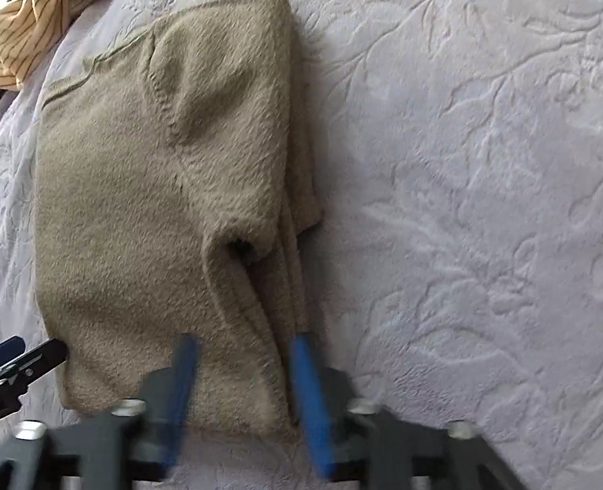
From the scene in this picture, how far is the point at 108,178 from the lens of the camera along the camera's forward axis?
0.18 meters

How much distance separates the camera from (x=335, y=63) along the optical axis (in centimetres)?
16.7

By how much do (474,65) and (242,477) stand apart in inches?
9.39

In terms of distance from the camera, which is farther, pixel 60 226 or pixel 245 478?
pixel 60 226

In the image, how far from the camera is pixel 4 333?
0.30m

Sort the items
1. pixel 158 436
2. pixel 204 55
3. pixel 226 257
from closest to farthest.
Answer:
pixel 158 436 → pixel 226 257 → pixel 204 55

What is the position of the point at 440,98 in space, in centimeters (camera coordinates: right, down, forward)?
(6.7, -6.8, 14.0)

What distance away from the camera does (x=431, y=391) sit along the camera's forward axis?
0.407 ft

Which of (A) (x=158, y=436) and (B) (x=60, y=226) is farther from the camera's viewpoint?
(B) (x=60, y=226)

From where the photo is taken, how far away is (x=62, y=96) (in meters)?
0.23

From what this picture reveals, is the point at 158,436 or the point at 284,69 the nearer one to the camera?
the point at 158,436

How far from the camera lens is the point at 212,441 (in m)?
0.16

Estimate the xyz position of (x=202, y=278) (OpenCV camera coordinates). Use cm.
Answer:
(-4.7, 1.6, 15.5)

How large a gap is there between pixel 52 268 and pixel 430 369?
9.45 inches

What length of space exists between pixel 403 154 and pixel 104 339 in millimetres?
199

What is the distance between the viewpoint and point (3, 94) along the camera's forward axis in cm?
44.0

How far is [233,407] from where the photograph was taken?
0.454 feet

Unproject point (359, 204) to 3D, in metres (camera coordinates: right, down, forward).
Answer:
(0.027, -0.019, 0.156)

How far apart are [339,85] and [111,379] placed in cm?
22.4

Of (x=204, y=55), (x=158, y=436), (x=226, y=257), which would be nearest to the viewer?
(x=158, y=436)

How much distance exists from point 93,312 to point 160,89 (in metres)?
0.14

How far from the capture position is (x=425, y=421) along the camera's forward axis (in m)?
0.12

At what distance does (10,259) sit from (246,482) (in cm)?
38.5
